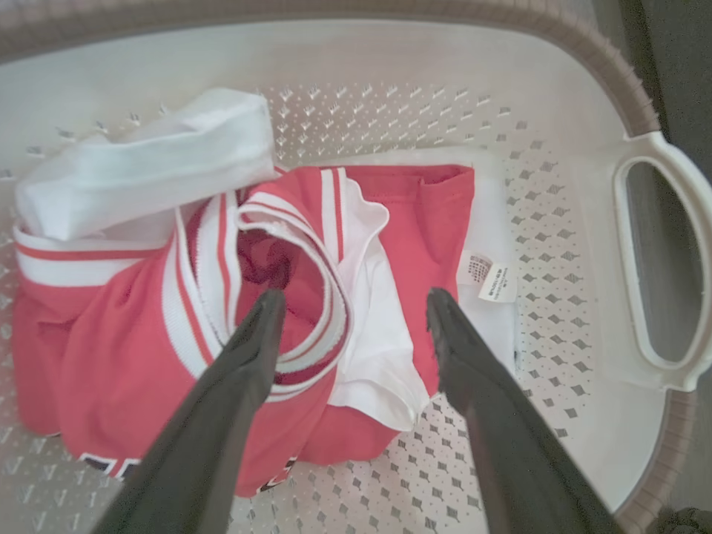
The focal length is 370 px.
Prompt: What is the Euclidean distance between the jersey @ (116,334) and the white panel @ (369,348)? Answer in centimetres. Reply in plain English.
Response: From the jersey @ (116,334) to the white panel @ (369,348) it is 13.3 centimetres.

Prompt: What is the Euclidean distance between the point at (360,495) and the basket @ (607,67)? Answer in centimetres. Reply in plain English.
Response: From the point at (360,495) to the basket @ (607,67) it is 24.0 centimetres.

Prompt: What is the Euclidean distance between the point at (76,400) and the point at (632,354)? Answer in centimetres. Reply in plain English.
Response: From the point at (76,400) to the point at (632,354) it is 24.1 centimetres.

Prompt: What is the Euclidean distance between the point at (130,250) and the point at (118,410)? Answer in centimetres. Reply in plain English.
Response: From the point at (130,250) to the point at (118,410) it is 5.8 centimetres.

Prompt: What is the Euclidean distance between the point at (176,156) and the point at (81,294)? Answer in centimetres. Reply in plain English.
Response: From the point at (176,156) to the point at (81,294) it is 6.5 centimetres.

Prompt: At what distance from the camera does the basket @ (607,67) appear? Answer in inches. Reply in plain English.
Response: The estimated depth of the basket @ (607,67) from the camera is 5.4 inches.

